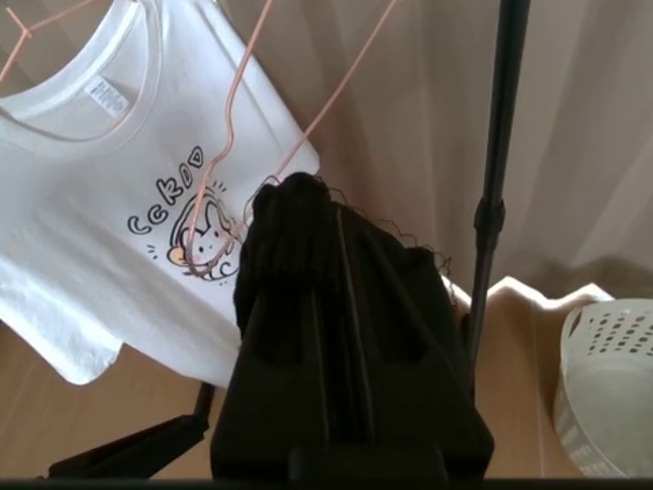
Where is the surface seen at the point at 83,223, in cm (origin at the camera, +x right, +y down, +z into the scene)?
(-30.5, -2.7, 53.5)

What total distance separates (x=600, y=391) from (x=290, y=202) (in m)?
1.301

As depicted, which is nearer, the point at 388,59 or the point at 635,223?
the point at 388,59

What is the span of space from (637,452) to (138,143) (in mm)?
1253

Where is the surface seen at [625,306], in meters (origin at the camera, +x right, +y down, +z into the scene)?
(0.602, 0.125, 0.943)

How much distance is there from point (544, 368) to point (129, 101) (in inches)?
46.27

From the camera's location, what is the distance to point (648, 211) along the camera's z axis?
0.944 metres

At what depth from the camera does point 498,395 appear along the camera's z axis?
1192mm

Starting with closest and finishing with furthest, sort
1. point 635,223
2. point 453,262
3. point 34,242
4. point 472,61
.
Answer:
point 34,242, point 472,61, point 635,223, point 453,262

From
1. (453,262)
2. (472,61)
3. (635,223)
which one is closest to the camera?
(472,61)

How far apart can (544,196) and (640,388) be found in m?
0.570

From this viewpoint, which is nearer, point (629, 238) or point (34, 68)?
point (34, 68)

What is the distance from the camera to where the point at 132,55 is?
0.498 m

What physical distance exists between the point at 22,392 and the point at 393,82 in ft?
5.239

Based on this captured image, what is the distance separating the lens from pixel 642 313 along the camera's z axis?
3.170ft

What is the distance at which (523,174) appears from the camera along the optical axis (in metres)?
0.918

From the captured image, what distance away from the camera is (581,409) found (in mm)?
1136

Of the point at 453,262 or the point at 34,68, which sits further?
the point at 453,262

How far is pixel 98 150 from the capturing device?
506mm

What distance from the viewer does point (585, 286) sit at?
1.269m

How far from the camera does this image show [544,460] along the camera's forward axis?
109.6 centimetres

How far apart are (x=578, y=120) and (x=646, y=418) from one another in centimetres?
78.4

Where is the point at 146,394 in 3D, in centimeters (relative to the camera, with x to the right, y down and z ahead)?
(-58.1, 48.1, 138.8)
